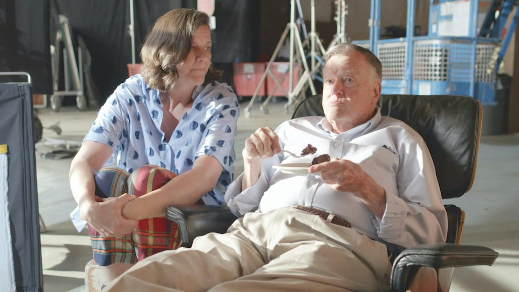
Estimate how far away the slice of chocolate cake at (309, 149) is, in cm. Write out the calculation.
Endpoints: (311, 144), (301, 155)
Physical size ≈ 4.5 cm
Size in pixels = √((311 − 301)² + (155 − 144)²) = 15 px
Focal length ≈ 500 px
Distance = focal length × physical size ÷ size in pixels = 500 × 4.5 ÷ 15 = 150.0 cm
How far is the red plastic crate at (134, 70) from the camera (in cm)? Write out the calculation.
Endpoints: (126, 65), (142, 65)
Physical size ≈ 25.3 cm
Size in pixels = 142 − 126 = 16 px
Distance = focal length × physical size ÷ size in pixels = 500 × 25.3 ÷ 16 = 790.6 cm
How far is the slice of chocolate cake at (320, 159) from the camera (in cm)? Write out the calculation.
Endpoints: (311, 162), (330, 157)
Physical size ≈ 5.5 cm
Size in pixels = √((330 − 311)² + (162 − 157)²) = 20 px
Distance = focal length × physical size ÷ size in pixels = 500 × 5.5 ÷ 20 = 137.5 cm
